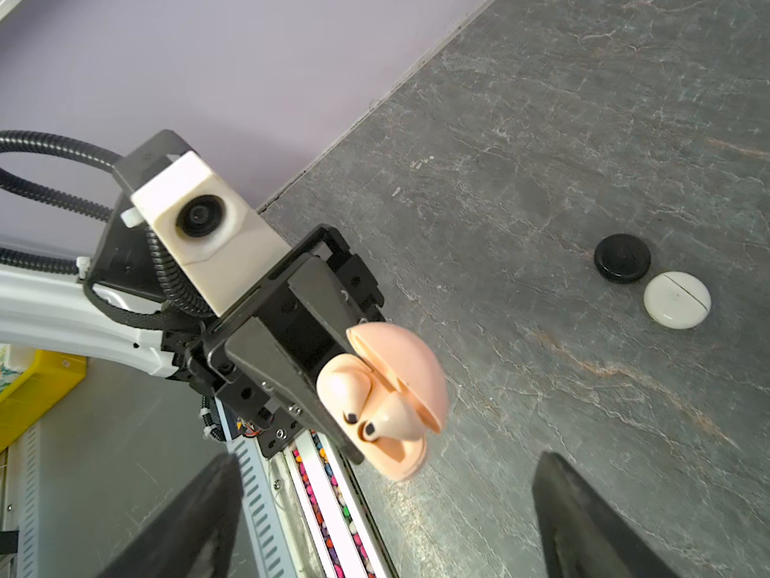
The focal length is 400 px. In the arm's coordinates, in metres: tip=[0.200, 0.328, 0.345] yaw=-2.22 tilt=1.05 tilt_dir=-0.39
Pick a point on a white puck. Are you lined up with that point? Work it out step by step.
White puck: pixel (675, 299)
Where the gripper would land if lowered vertically: (534, 501)
Error right in the picture ≈ 0.150 m
Error up in the picture ≈ 0.149 m
Picture right, in the arm's axes = (cos(yaw), sin(yaw)) = (cos(-2.22), sin(-2.22)) = (-0.605, -0.797)
Picture up, in the arm's axes = (-sin(yaw), cos(yaw)) = (0.797, -0.605)
Move = error right * picture right + error up * picture up = 0.150 * (-0.605, -0.797) + 0.149 * (0.797, -0.605) = (0.028, -0.210) m
Target = tip + move = (0.200, 0.328) + (0.028, -0.210) = (0.228, 0.118) m
Distance to move = sqrt(0.028^2 + (-0.210)^2) = 0.212 m
Lined up (within 0.02 m)? 0.212 >= 0.02, so no
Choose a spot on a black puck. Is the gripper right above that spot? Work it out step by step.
Black puck: pixel (623, 258)
Where the gripper would land if lowered vertically: (534, 501)
Error right in the picture ≈ 0.119 m
Error up in the picture ≈ 0.197 m
Picture right, in the arm's axes = (cos(yaw), sin(yaw)) = (cos(-2.22), sin(-2.22)) = (-0.605, -0.797)
Picture up, in the arm's axes = (-sin(yaw), cos(yaw)) = (0.797, -0.605)
Move = error right * picture right + error up * picture up = 0.119 * (-0.605, -0.797) + 0.197 * (0.797, -0.605) = (0.085, -0.214) m
Target = tip + move = (0.200, 0.328) + (0.085, -0.214) = (0.285, 0.114) m
Distance to move = sqrt(0.085^2 + (-0.214)^2) = 0.230 m
Lined up (within 0.02 m)? 0.230 >= 0.02, so no
